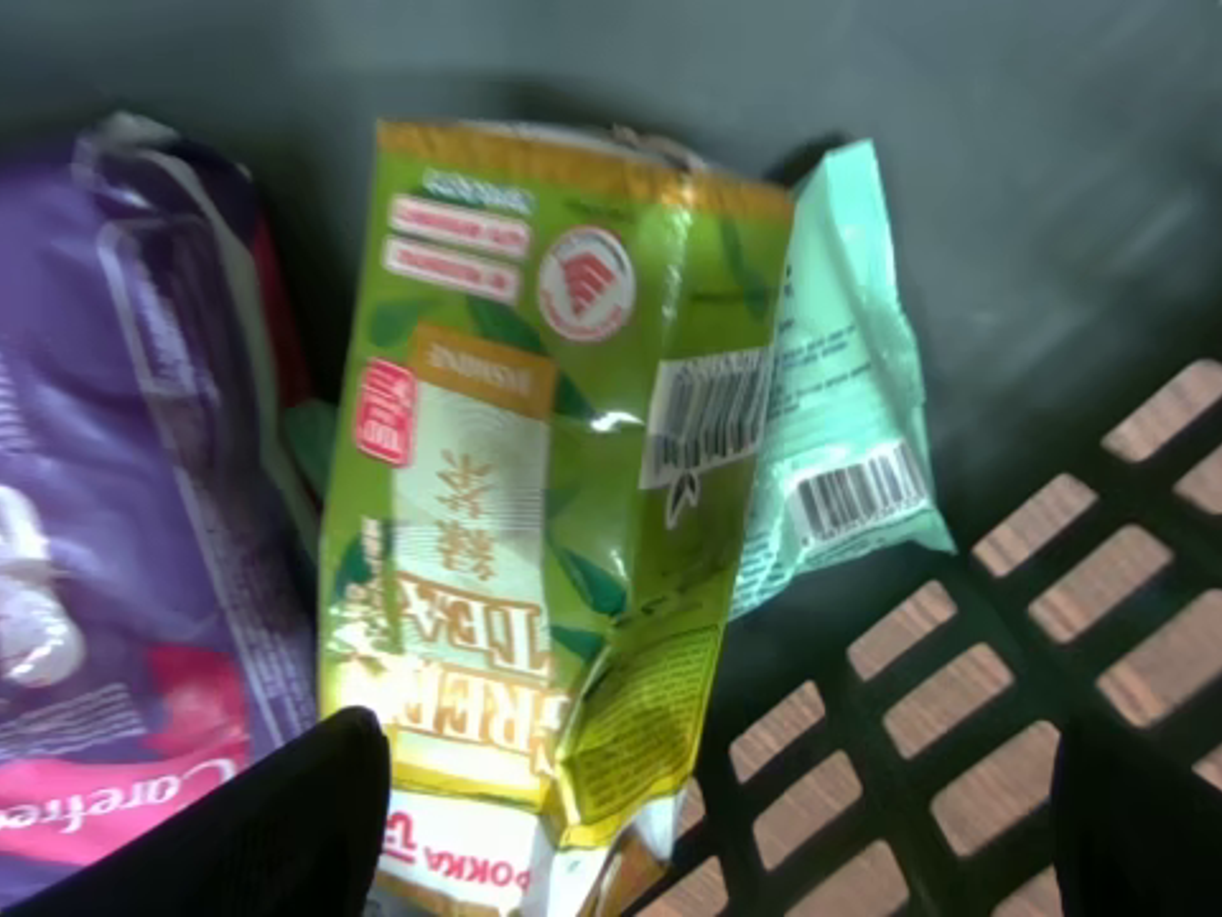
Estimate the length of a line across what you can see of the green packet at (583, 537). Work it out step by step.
Real size ≈ 6.9 cm
Opposite edges: (330, 501), (735, 560)
Apparent size = sqrt((735 - 330)^2 + (560 - 501)^2) = 409 px
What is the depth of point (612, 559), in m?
0.122
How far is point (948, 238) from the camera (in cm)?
18.2
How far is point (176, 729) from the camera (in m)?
0.137
